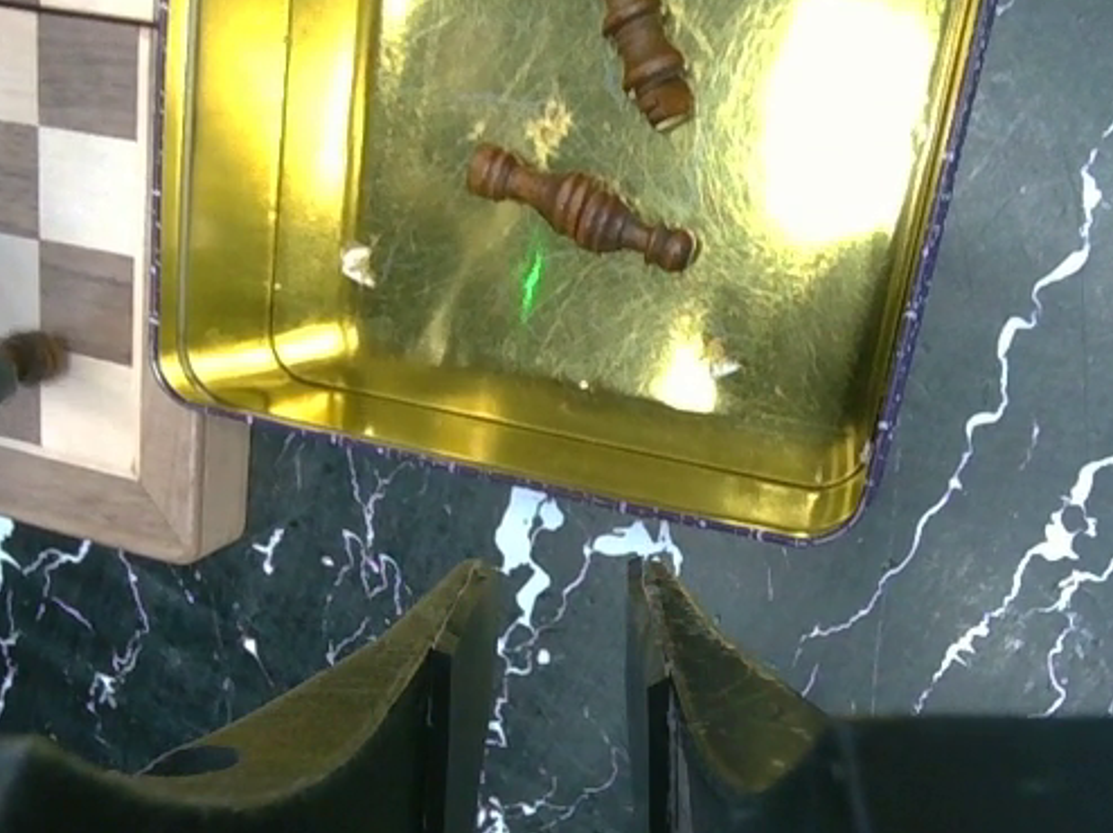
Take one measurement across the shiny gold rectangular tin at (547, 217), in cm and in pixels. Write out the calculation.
Physical size ≈ 17.8 cm
Endpoints: (164, 208), (934, 228)
Apparent size = √((934 − 164)² + (228 − 208)²) = 770 px
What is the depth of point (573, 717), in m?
0.289
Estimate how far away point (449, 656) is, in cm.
10.5
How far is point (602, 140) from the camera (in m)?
0.244
